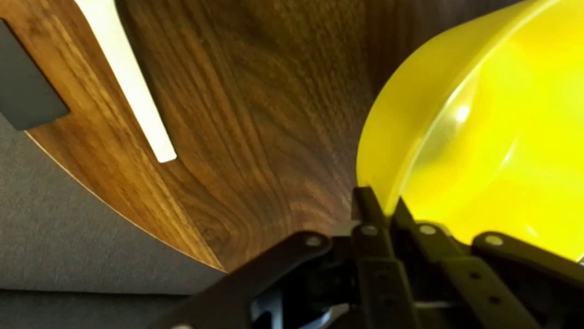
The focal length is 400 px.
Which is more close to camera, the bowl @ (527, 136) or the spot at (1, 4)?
the spot at (1, 4)

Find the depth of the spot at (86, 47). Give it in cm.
19.2 cm

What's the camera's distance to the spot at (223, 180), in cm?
26.1 cm

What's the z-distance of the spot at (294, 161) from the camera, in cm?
26.9 cm

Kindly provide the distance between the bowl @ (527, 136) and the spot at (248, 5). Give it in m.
0.181 m

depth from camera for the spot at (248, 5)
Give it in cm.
20.1 cm

